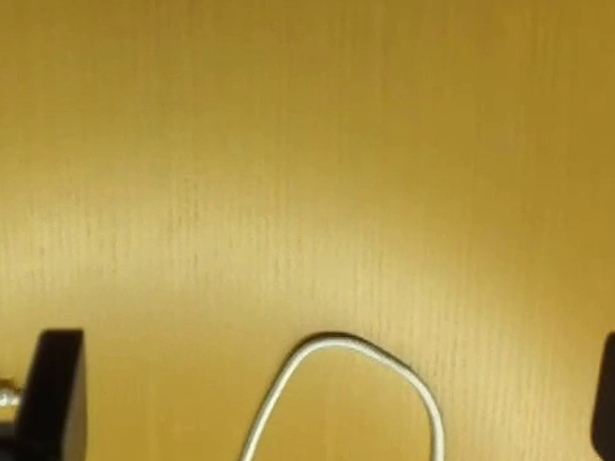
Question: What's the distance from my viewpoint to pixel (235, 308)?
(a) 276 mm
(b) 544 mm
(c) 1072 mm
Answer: (b) 544 mm

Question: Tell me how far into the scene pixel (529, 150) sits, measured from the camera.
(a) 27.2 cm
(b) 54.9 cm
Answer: (b) 54.9 cm

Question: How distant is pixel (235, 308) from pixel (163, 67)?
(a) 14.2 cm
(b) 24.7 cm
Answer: (a) 14.2 cm

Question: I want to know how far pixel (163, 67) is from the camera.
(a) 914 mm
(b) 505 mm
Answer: (b) 505 mm

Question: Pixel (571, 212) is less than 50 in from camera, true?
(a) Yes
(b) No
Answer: (a) Yes

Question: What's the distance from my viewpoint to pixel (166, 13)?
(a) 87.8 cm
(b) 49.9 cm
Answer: (b) 49.9 cm

